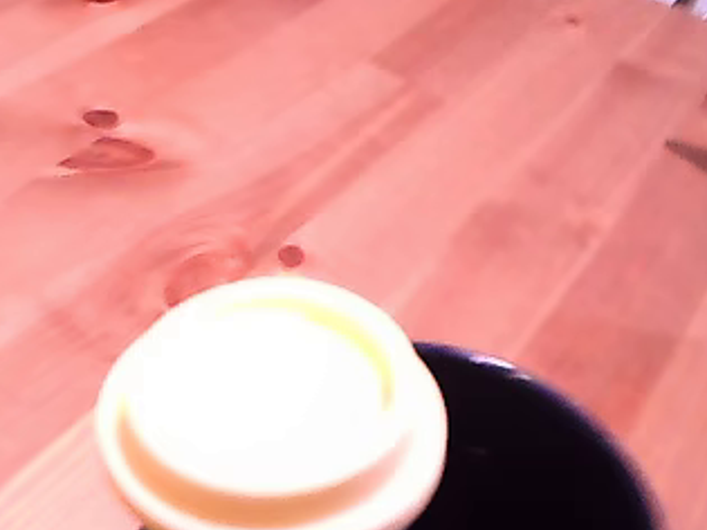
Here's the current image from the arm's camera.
Q1. Estimate the distance between the camera and the cream coffee capsule at (272, 468).
(A) 9.4cm (B) 5.1cm (C) 2.7cm
A1. (A) 9.4cm

Q2. Judge whether the spot at pixel (279, 23) lies more than 120cm away from the camera.
(A) Yes (B) No
A2. (B) No

Q3. Tell me which of the cup at (551, 501) and the spot at pixel (304, 391) sits nearer to the lens.
(A) the cup at (551, 501) (B) the spot at pixel (304, 391)
A3. (B) the spot at pixel (304, 391)

Q4. Is it the spot at pixel (167, 227) or the spot at pixel (310, 77) that's farther from the camera?
(A) the spot at pixel (310, 77) (B) the spot at pixel (167, 227)
A4. (A) the spot at pixel (310, 77)

Q5. How far into the scene is the spot at pixel (373, 479), counting from the camera?
(A) 5.1cm (B) 18.5cm (C) 35.4cm (D) 9.7cm
A5. (D) 9.7cm

